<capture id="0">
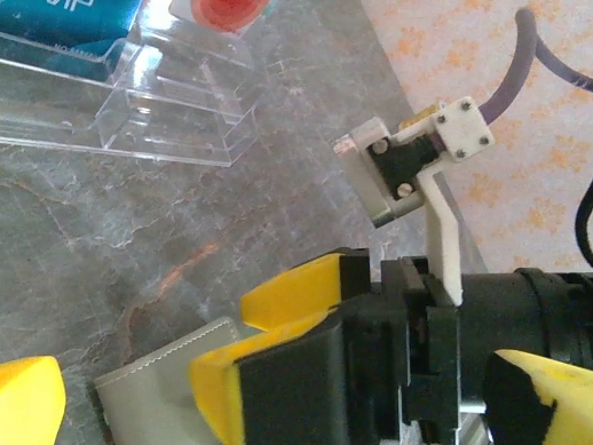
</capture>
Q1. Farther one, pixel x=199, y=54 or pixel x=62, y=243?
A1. pixel x=199, y=54

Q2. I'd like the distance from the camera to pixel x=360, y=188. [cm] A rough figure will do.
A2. 17

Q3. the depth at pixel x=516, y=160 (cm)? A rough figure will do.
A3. 69

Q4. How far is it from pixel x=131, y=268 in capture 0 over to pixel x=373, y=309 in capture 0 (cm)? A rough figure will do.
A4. 13

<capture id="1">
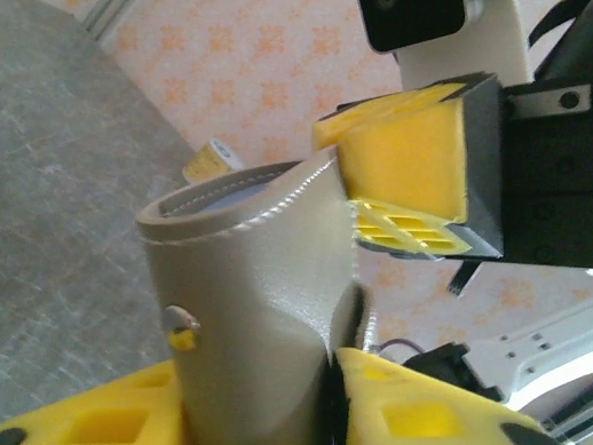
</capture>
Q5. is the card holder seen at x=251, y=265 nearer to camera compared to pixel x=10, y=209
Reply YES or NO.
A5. YES

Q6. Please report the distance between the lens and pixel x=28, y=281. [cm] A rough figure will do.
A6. 30

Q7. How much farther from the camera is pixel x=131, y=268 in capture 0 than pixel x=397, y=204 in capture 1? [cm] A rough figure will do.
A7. 10

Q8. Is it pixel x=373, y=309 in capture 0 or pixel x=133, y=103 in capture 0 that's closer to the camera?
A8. pixel x=373, y=309 in capture 0

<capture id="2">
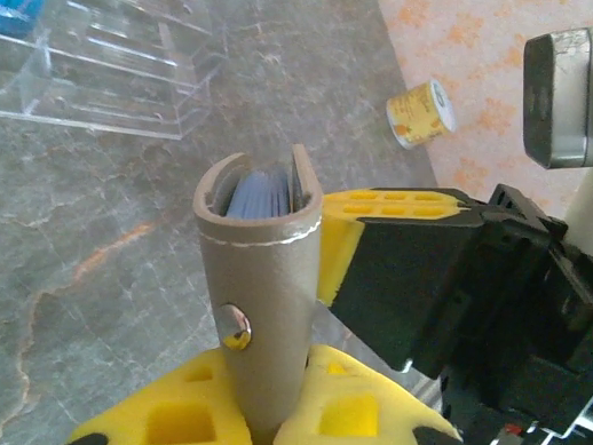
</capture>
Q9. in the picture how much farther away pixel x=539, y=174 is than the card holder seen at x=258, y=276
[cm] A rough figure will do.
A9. 58

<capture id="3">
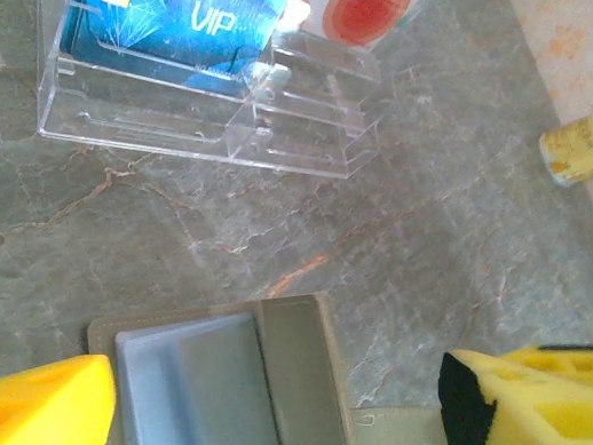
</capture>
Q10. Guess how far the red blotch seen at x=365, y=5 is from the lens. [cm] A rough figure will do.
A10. 26

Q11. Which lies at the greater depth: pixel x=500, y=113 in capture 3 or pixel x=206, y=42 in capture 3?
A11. pixel x=500, y=113 in capture 3

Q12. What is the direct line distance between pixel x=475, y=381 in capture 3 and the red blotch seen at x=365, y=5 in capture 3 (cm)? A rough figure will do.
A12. 23

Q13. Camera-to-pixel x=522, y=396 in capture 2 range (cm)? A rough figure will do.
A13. 13

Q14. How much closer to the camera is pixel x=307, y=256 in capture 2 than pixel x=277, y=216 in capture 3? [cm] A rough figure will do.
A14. 20

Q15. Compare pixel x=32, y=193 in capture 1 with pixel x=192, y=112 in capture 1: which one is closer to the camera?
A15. pixel x=32, y=193 in capture 1

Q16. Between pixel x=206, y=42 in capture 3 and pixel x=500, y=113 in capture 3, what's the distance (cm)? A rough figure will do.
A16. 43

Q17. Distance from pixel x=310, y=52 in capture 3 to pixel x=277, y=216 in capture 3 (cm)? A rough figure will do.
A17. 10

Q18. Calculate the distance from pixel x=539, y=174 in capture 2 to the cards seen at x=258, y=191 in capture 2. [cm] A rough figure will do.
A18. 66

